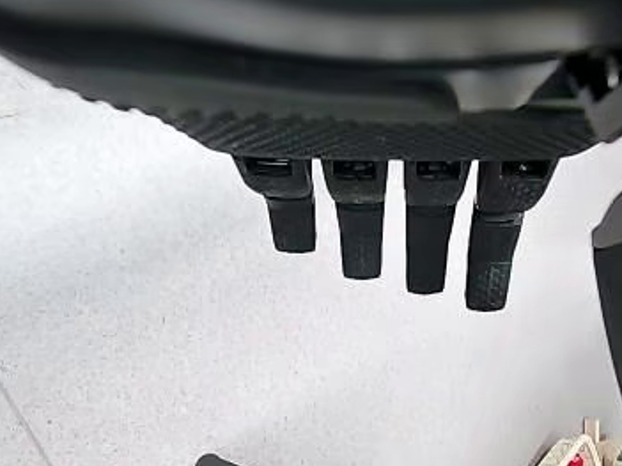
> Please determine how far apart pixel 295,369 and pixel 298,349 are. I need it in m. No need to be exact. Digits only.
0.03
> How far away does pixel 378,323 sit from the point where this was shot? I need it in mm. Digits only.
872
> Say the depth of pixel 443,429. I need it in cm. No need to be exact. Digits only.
96
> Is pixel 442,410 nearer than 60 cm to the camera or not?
no
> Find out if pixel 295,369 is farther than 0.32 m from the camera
yes
